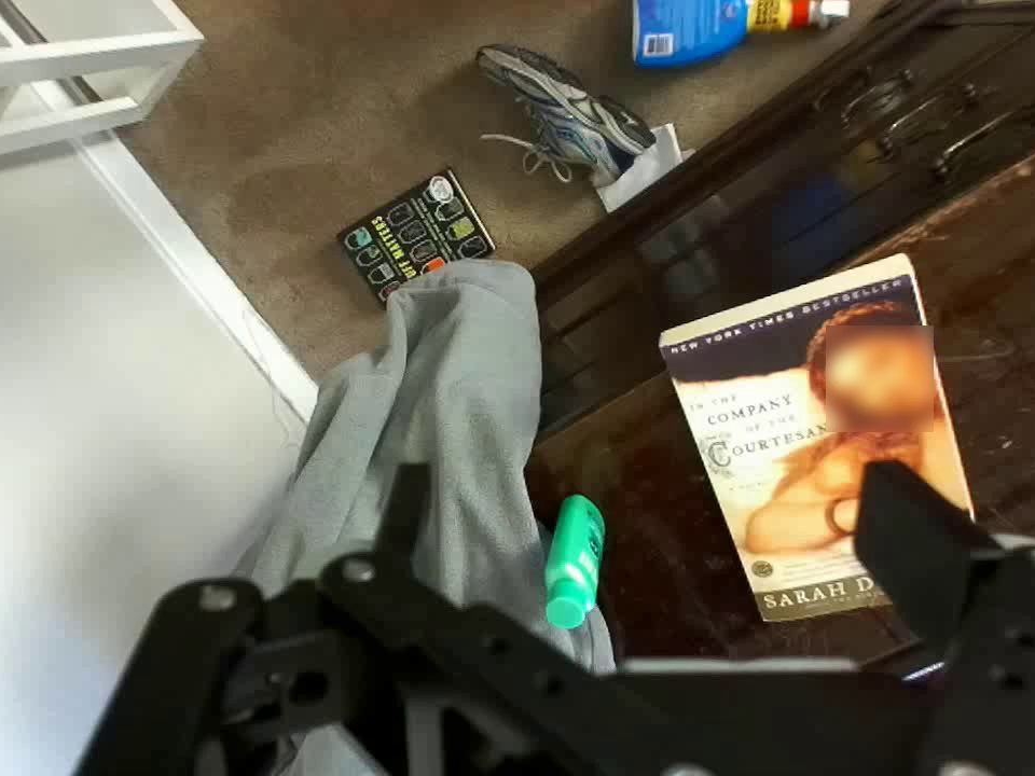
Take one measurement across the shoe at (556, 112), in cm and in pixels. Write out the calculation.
Real span ≈ 13.3 cm
Opposite edges: (524, 161), (578, 79)
Apparent span = √((578 - 524)² + (161 - 79)²) = 98 px
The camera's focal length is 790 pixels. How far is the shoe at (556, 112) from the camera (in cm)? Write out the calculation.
Distance = focal length · real span / apparent span = 790 · 13.3 / 98 = 107.2 cm
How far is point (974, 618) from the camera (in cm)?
9.6
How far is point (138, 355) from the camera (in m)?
1.055
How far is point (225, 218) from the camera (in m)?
1.236
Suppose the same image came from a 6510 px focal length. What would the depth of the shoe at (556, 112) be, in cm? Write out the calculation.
Distance = focal length · real span / apparent span = 6510 · 13.3 / 98 = 883.5 cm
